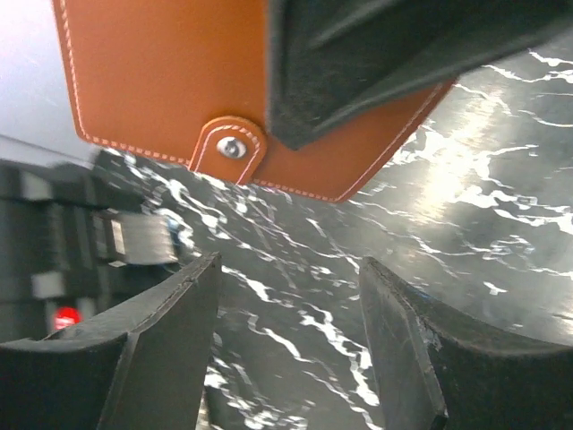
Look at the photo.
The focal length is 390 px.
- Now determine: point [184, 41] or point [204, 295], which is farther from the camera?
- Point [204, 295]
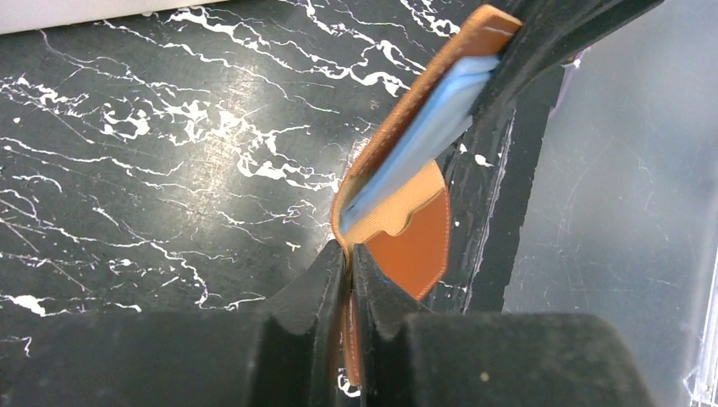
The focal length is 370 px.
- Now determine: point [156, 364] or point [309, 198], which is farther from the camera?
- Point [309, 198]
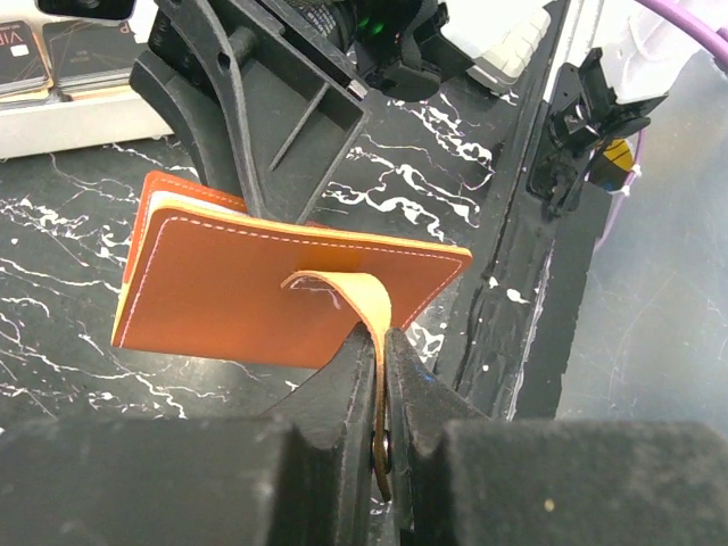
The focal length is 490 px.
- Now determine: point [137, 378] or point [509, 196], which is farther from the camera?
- Point [509, 196]
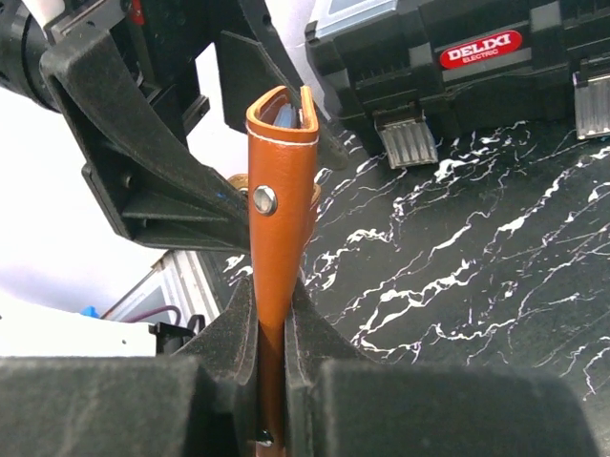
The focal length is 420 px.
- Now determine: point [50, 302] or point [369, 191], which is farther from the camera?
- Point [50, 302]
